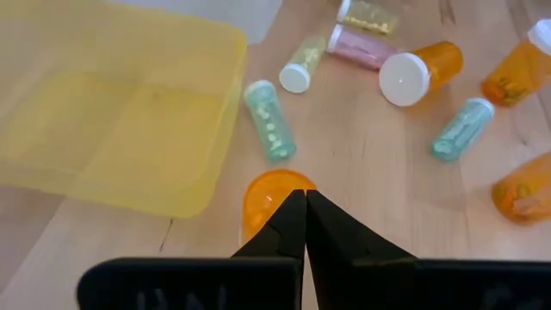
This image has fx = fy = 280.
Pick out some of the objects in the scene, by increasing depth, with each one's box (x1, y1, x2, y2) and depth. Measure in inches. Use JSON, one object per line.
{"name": "orange pill bottle", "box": [492, 152, 551, 225], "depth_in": 8.0}
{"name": "teal pill vial", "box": [245, 80, 297, 162], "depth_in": 9.0}
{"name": "yellow plastic container", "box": [0, 0, 247, 217], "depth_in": 9.2}
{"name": "teal pill vial", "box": [431, 98, 495, 162], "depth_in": 9.5}
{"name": "orange pill bottle", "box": [379, 41, 463, 107], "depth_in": 9.6}
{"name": "clear vial", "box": [279, 36, 326, 93], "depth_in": 9.9}
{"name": "orange pill bottle", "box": [481, 20, 551, 107], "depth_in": 10.0}
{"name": "pink pill vial", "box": [326, 24, 398, 71], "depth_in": 11.1}
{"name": "clear vial", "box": [337, 0, 399, 34], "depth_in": 12.7}

